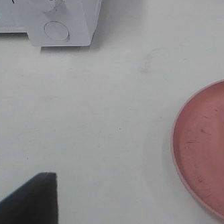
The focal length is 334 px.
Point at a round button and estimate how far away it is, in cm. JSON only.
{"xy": [56, 31], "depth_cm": 49.7}
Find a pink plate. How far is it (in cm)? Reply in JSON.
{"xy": [206, 155], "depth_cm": 39.6}
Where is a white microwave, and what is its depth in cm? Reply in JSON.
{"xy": [68, 1], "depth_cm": 45.7}
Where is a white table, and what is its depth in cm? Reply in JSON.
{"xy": [106, 135], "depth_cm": 42.8}
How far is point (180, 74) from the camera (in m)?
0.492
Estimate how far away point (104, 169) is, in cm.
39.6
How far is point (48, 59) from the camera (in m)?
0.526
